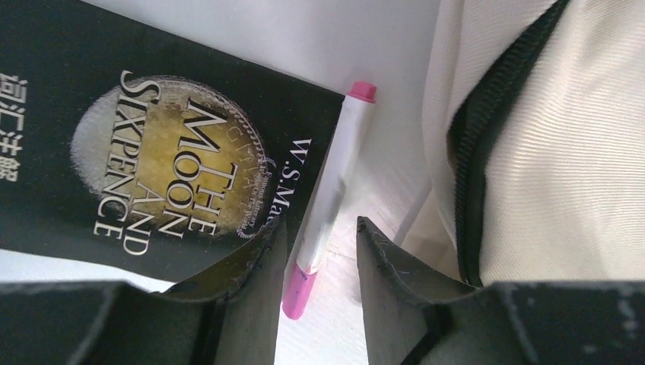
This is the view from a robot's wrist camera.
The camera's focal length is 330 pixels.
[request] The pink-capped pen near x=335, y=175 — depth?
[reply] Roughly 14.8 cm.
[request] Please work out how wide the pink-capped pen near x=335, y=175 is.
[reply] Just about 1.3 cm.
